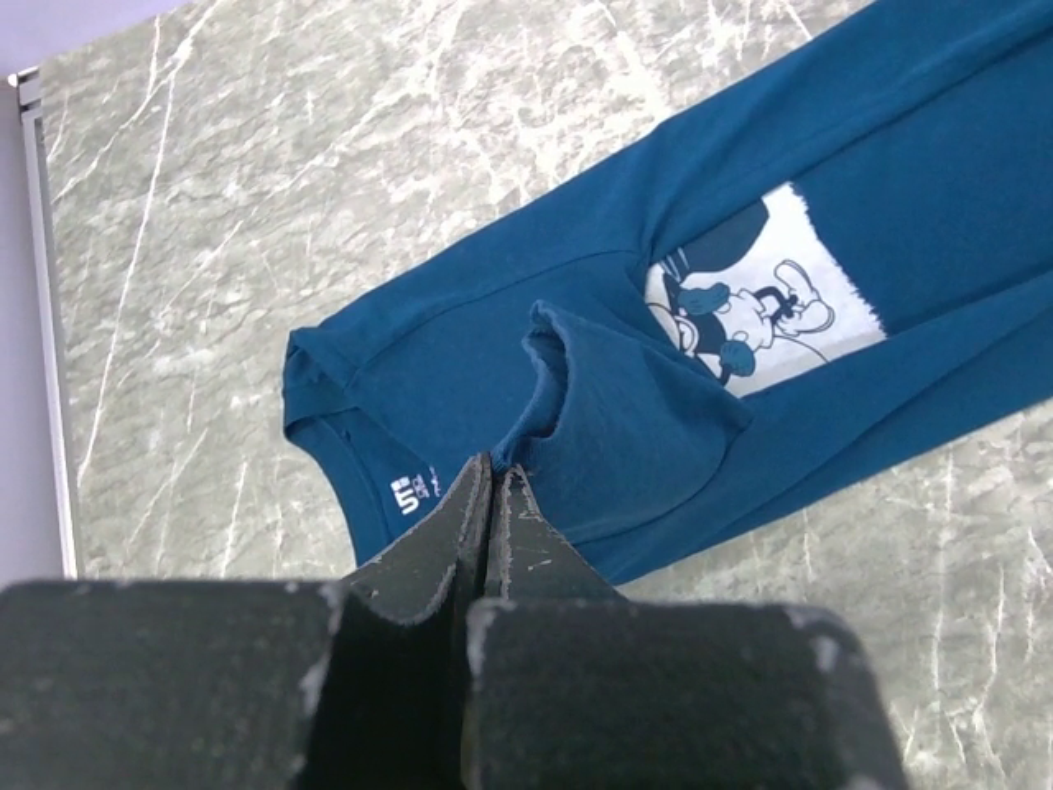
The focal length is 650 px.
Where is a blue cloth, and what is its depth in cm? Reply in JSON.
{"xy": [792, 292], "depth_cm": 39.4}
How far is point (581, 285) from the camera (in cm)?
40.6
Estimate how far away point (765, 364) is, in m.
0.389
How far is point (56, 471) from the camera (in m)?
0.477
